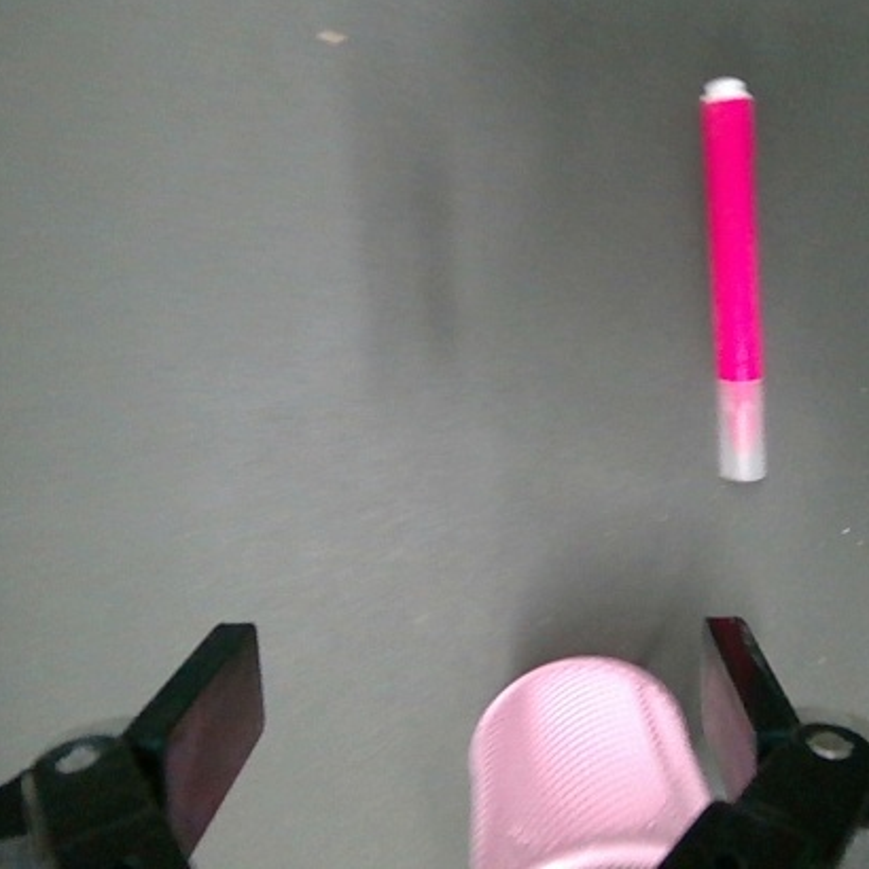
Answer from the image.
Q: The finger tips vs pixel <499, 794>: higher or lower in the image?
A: higher
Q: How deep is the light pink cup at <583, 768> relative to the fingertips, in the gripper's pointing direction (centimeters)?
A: 7.8 centimeters
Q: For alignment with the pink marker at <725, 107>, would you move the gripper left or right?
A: right
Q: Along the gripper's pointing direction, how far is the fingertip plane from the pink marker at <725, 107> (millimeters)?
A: 113 millimeters
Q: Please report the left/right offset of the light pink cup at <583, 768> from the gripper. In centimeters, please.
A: right 2.5 centimeters
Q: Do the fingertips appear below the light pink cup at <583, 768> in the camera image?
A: no
